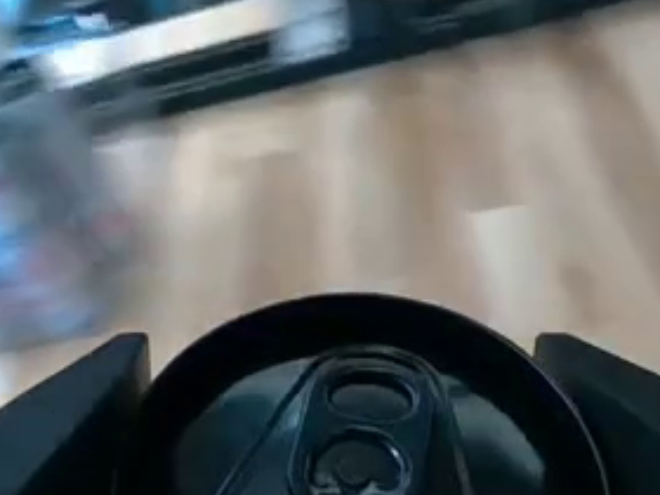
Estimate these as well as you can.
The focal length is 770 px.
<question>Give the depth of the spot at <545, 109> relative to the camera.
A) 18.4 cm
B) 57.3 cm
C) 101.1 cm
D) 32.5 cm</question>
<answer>B</answer>
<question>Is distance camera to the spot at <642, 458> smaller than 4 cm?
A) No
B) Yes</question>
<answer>A</answer>
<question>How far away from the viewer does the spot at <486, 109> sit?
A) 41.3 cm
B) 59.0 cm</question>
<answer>B</answer>
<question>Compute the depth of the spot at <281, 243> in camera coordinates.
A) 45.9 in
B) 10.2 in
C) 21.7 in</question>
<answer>C</answer>
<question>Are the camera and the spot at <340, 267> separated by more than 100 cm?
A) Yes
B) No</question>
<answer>B</answer>
